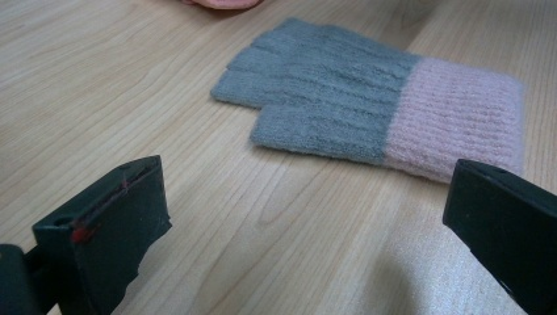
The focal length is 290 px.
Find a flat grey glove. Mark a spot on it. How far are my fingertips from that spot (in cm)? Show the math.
Where the fingertips would meet: pixel (302, 176), depth ≈ 11.4 cm
Flat grey glove: pixel (342, 112), depth ≈ 14.6 cm
Ahead = object depth − fingertip depth = 14.6 − 11.4 = 3.2 cm
Right of the fingertips ≈ 2.3 cm
Down from the fingertips ≈ -3.1 cm
Straight-line distance = √(ahead² + right² + down²) = √(3.2² + 2.3² + (-3.1)²) = 5.0 cm
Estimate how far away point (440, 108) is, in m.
0.139
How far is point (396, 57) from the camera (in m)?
0.172
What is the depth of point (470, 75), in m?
0.151
